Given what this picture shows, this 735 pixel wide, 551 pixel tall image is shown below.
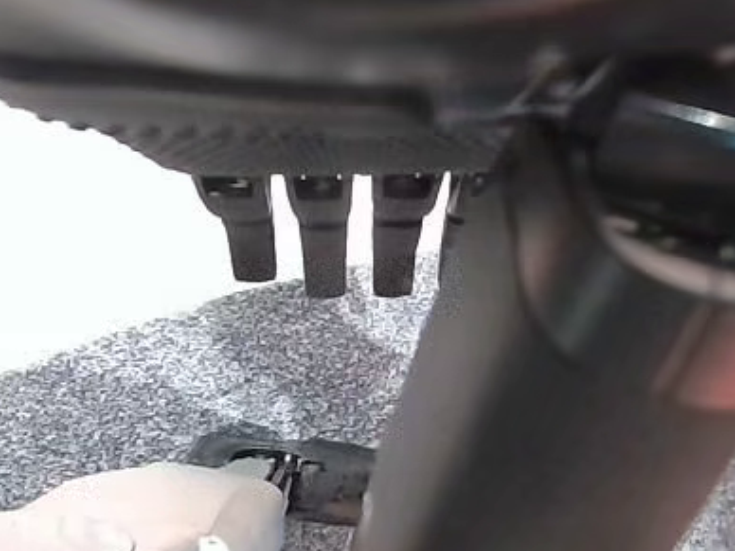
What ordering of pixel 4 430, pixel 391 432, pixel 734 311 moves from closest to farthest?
1. pixel 734 311
2. pixel 391 432
3. pixel 4 430

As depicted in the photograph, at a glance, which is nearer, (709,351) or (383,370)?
(709,351)

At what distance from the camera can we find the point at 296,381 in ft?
1.609

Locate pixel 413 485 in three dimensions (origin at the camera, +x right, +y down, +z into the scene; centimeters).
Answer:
(0.5, 2.3, 6.2)

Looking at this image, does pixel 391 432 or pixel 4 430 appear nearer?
pixel 391 432

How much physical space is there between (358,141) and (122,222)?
475 millimetres

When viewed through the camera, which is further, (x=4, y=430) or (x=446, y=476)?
(x=4, y=430)

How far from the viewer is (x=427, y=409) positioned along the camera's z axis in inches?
2.47

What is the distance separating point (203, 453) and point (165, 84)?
43.3 cm

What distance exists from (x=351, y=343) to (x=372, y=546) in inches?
17.07

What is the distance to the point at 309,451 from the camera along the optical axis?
46.0 cm

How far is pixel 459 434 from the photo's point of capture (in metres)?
0.056

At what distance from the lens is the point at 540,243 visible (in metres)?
0.049

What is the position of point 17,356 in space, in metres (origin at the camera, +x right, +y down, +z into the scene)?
(-0.282, 0.066, 0.461)

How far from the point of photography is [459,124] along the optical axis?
63 millimetres

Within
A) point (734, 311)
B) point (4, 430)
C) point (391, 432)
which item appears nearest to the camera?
point (734, 311)

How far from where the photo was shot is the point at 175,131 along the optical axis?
2.69 inches

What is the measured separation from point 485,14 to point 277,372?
0.459 m

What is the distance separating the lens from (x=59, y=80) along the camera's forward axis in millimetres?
58

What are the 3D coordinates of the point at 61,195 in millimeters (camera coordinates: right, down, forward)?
(-260, -67, 493)

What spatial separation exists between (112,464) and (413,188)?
0.416 m

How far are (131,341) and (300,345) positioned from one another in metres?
0.139

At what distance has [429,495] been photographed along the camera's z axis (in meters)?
0.059
